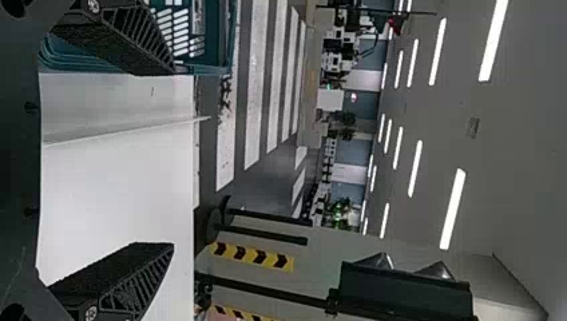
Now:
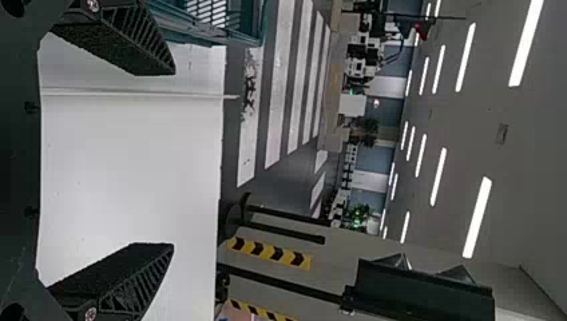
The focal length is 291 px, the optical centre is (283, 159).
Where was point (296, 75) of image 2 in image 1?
[273, 73]
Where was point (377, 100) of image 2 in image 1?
[354, 94]
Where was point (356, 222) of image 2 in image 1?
[337, 215]
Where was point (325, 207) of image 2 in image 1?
[306, 202]
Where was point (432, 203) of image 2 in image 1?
[410, 195]
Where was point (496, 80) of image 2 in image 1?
[467, 75]
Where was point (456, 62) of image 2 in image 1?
[429, 56]
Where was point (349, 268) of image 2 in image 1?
[333, 268]
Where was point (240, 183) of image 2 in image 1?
[219, 187]
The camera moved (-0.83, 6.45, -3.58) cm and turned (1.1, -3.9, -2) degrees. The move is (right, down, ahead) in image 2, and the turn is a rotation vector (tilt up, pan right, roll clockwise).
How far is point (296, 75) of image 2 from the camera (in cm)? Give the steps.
Match in image 1: (273, 73)
Lens distortion: small
With the camera's turn undone = (273, 73) rotated by (-1.1, 3.9, 2) degrees = (296, 79)
Parallax in y = 79 − 75 = 4 px, too small to triangulate
Estimated depth ≈ 408.3 cm
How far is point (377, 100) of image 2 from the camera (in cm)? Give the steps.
Match in image 1: (354, 94)
Lens distortion: small
With the camera's turn undone = (354, 94) rotated by (-1.1, 3.9, 2) degrees = (377, 102)
Parallax in y = 102 − 100 = 2 px, too small to triangulate
Estimated depth ≈ 1446.5 cm
